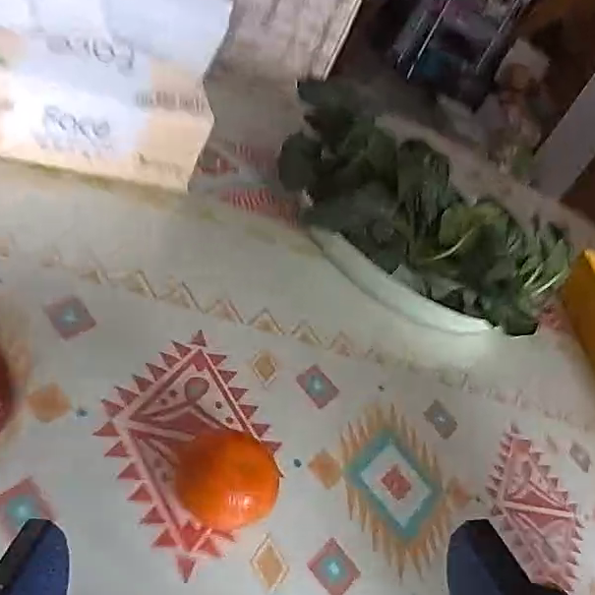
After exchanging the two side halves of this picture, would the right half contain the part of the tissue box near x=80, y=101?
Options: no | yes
yes
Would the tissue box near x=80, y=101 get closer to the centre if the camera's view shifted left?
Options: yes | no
yes
